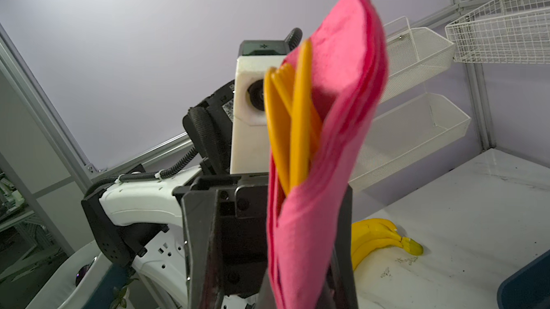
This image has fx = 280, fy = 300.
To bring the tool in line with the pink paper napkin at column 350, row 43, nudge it right.
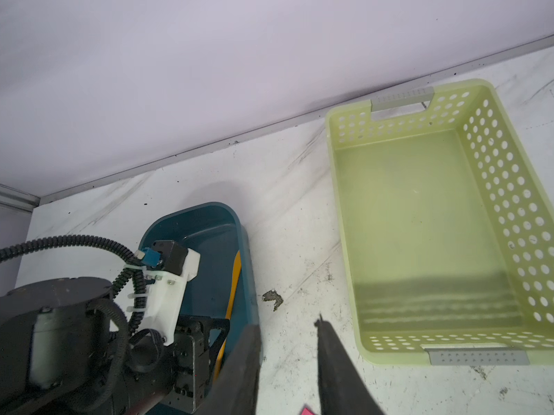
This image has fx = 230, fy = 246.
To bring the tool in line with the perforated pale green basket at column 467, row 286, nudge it right.
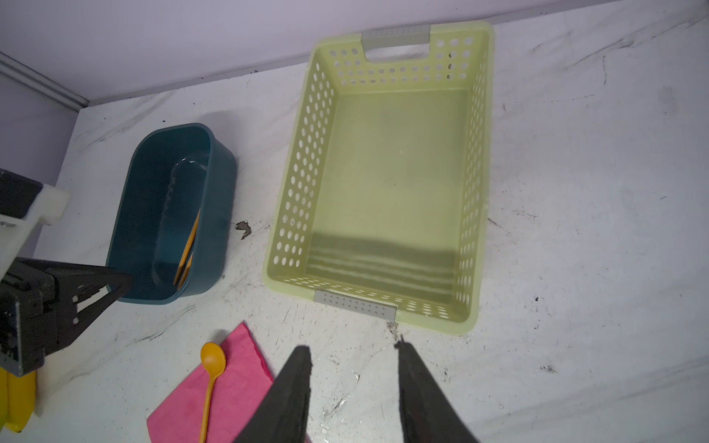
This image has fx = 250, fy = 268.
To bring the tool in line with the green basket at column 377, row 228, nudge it right.
